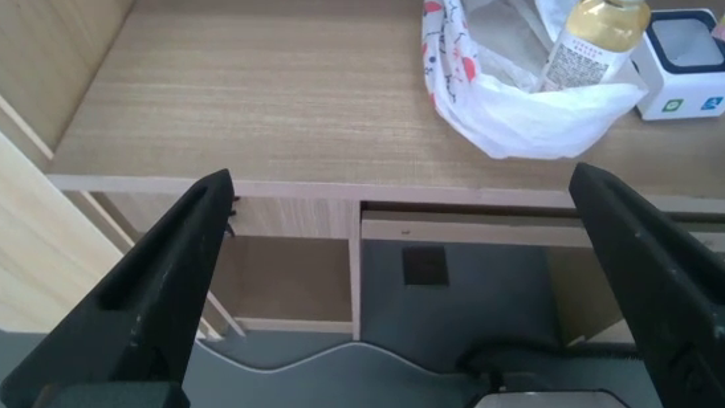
[request] Which one is deeper in the image, pixel 35,317 or pixel 147,80?
[reply] pixel 35,317
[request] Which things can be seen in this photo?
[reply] A wooden desk, a white plastic bag, a bottle, a small white device, a pale cable on the floor and two dark gripper fingers are in view.
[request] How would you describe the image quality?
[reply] The image is slightly soft, with fairly even lighting on the desk and a darker area underneath.
[request] Pixel 395,262 or pixel 139,219, which one's closer?
[reply] pixel 139,219
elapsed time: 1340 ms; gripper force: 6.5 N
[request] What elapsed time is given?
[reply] 1340 ms
[request] I'd like the distance from the camera to the bag located at 517,100. I need it in meters. Roughly is fine.
[reply] 0.36 m
[request] between the bottle located at 598,27 and the scanner located at 691,66 which is further from camera
[reply] the scanner
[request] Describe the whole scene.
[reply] The camera looks down past two dark gripper fingers at a light wooden desk with open space and compartments below it. A patterned white bag, a bottle of pale yellow liquid and a small white device sit toward the upper right. Below, a pale cable runs across a grey floor.
